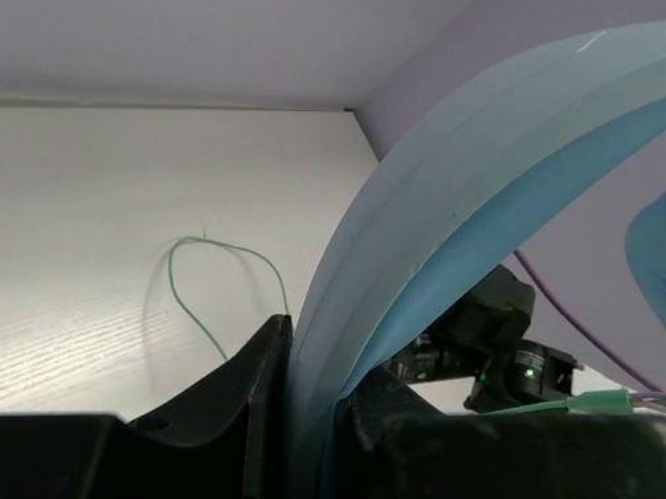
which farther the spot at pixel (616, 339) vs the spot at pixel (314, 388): The spot at pixel (616, 339).
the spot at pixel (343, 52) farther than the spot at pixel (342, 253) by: 73.7 centimeters.
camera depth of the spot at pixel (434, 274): 9.7 centimeters.
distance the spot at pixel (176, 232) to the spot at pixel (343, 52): 40.6 centimeters.
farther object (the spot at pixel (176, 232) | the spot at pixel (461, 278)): The spot at pixel (176, 232).
